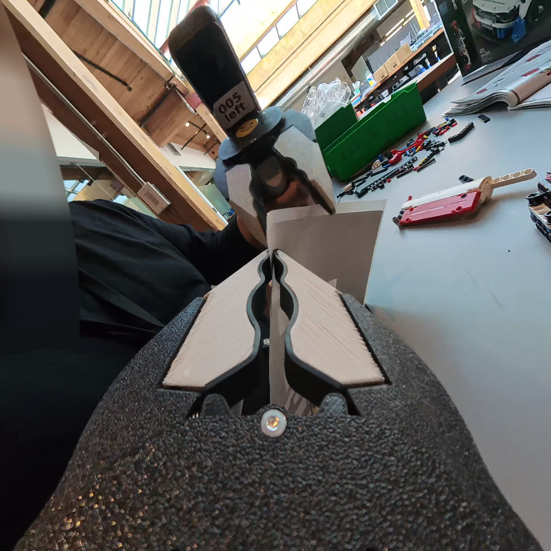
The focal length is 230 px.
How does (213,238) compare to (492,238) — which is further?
(213,238)

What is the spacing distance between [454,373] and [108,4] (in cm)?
440.6

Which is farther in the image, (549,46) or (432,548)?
(549,46)

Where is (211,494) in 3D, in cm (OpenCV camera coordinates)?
(-1.2, 3.9, 4.2)

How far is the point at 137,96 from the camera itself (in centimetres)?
416.5

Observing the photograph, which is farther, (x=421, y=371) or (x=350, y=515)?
(x=421, y=371)

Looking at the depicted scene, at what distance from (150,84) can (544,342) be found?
19.127 feet

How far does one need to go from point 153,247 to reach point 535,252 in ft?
1.404

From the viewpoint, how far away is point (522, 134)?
304 mm

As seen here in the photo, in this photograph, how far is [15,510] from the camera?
159mm

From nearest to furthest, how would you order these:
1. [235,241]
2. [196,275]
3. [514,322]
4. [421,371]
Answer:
[421,371] < [514,322] < [196,275] < [235,241]

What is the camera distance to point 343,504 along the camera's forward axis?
41 mm

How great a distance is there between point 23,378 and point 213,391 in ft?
0.761

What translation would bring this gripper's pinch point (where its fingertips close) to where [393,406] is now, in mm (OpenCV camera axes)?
(30, 47, -94)

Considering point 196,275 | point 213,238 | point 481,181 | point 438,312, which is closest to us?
point 438,312

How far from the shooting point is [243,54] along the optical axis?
459.7 centimetres

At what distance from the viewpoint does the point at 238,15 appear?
4369 millimetres

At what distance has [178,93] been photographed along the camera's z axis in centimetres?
456.4

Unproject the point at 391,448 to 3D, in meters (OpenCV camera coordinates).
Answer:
(0.024, 0.036, 0.048)

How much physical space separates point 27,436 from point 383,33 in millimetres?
7308

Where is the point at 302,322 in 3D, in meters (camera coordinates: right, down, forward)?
(0.010, 0.017, 0.084)

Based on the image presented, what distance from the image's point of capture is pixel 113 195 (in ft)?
13.893

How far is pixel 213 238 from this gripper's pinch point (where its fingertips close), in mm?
351

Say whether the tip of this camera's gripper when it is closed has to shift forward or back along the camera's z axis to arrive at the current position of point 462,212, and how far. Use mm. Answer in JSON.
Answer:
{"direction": "forward", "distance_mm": 95}

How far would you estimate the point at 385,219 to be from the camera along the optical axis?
0.375m

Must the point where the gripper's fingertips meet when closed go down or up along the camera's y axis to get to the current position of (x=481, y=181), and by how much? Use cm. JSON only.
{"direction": "up", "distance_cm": 8.5}

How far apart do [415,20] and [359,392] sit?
660.1 cm
